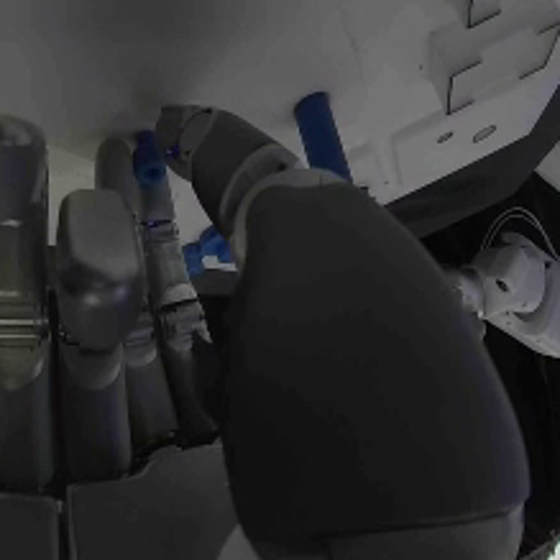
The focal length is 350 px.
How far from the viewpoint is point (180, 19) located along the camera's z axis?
81 millimetres

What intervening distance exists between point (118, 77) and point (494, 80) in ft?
0.607

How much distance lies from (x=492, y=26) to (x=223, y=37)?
0.393 feet

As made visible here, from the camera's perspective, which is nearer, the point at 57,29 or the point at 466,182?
the point at 57,29

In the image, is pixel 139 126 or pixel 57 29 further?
pixel 139 126

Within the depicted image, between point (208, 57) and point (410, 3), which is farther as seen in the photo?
point (410, 3)

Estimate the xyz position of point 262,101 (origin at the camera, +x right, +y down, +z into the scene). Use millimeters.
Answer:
(-6, -56, 128)

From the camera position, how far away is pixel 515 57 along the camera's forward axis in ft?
0.458

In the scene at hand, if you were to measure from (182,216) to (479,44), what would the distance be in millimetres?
197

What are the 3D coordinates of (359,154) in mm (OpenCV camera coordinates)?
(57, -70, 234)

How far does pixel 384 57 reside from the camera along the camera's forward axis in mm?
147

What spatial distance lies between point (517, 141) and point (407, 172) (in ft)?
0.575

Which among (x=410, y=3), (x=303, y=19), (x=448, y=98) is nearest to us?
(x=303, y=19)

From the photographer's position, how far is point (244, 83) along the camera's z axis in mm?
115

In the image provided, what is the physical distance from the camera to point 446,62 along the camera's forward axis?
13.9 cm

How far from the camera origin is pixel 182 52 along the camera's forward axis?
0.301 ft

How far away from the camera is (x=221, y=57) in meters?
0.100

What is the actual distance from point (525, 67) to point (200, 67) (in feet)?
0.563

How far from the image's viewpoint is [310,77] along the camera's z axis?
0.414 ft

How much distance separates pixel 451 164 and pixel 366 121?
0.558 feet

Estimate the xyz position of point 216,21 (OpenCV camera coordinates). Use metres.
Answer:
(-0.017, -0.059, 0.086)

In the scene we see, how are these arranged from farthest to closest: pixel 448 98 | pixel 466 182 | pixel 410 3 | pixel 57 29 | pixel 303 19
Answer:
pixel 466 182
pixel 448 98
pixel 410 3
pixel 303 19
pixel 57 29

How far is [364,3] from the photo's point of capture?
11.3 cm
